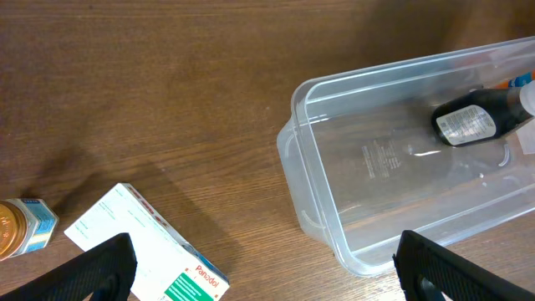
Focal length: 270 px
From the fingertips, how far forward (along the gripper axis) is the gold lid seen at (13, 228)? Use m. 0.063 m
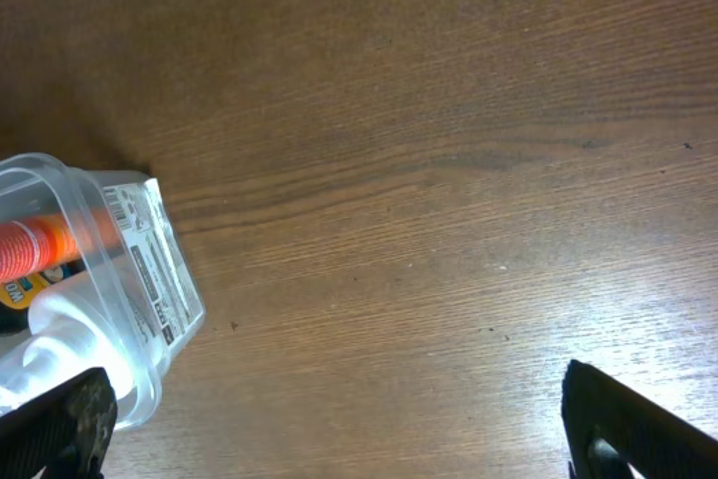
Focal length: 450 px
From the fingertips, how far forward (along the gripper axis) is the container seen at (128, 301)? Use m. 0.109 m
